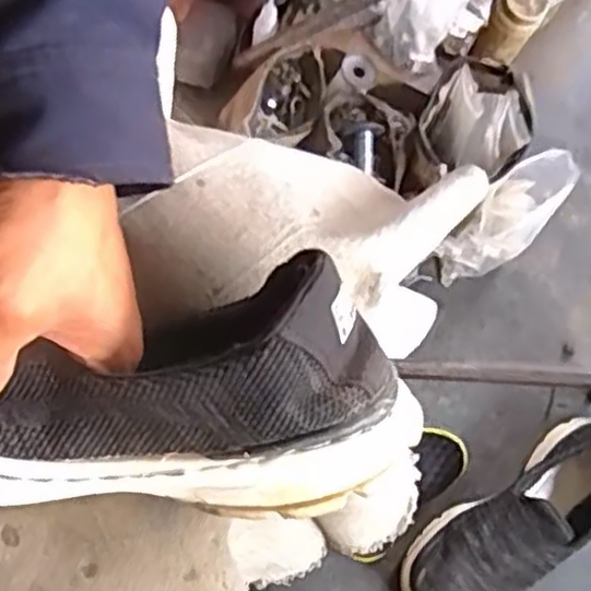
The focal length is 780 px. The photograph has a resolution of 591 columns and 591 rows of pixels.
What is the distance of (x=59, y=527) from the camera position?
30.2 centimetres

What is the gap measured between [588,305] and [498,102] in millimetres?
232

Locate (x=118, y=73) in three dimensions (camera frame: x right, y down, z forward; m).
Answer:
(-0.066, -0.079, 0.292)

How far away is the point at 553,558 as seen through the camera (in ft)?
2.33

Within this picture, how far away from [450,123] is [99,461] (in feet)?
1.76

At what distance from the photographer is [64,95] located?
0.911 ft

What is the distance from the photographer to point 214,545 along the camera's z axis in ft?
1.06

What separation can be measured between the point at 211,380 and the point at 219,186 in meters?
0.12

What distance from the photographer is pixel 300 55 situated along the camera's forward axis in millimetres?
758

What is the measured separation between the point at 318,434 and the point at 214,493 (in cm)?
5.0

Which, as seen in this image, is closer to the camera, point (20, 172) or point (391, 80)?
point (20, 172)

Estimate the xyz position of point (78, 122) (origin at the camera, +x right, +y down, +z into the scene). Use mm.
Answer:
(-78, -59, 278)

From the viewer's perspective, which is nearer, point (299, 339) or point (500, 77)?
point (299, 339)

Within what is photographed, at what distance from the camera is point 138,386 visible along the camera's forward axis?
28.8 cm

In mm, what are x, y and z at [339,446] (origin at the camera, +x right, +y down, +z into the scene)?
(16, 59, 295)

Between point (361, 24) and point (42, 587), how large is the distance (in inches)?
24.46

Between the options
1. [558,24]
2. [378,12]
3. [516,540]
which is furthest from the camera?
[558,24]

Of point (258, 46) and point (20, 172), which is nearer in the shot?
point (20, 172)

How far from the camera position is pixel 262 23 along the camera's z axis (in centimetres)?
77.7

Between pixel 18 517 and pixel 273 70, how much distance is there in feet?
1.86

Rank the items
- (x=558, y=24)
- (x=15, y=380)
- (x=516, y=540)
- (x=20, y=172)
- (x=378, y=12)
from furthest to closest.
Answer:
(x=558, y=24) > (x=378, y=12) > (x=516, y=540) > (x=15, y=380) > (x=20, y=172)

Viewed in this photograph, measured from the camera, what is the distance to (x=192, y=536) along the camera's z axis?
32.1 centimetres

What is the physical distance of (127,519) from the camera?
12.42 inches
